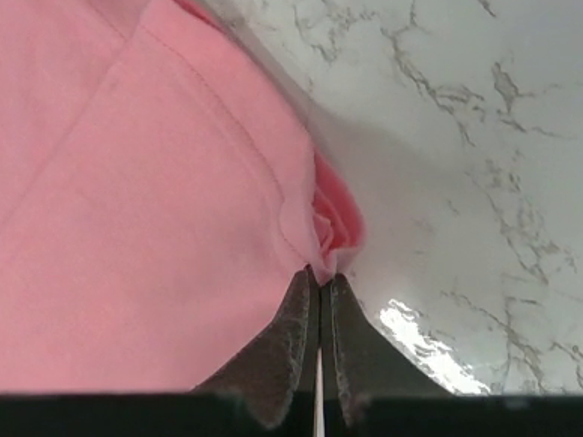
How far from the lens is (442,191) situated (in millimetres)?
164

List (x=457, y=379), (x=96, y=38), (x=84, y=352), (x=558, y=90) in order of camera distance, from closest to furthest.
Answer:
(x=558, y=90), (x=457, y=379), (x=96, y=38), (x=84, y=352)

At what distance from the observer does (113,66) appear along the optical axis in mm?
205

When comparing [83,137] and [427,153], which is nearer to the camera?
[427,153]

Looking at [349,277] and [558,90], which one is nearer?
[558,90]

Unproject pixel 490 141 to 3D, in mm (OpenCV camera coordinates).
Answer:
(54, -21, 157)

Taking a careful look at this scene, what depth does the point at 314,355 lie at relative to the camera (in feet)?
0.319

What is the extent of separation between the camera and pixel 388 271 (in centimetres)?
17.5

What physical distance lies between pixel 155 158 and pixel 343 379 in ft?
0.452

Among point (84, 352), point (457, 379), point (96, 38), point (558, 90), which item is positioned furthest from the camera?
point (84, 352)

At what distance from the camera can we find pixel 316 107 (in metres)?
0.178

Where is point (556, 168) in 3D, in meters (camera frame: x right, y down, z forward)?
(0.070, -0.013, 0.150)

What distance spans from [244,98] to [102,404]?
15.6 cm

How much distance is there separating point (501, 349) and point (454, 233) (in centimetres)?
3.5

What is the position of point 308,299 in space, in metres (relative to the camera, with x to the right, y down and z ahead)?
(0.004, 0.017, 0.123)

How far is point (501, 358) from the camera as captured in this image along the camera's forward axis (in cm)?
16.4

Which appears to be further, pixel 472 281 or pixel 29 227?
pixel 29 227

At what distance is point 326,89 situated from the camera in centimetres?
17.6

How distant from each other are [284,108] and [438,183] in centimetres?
5.2

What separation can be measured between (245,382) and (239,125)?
11.7 centimetres

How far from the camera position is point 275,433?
0.042 metres

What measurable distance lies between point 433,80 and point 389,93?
13 mm

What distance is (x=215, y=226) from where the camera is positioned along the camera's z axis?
0.197 m
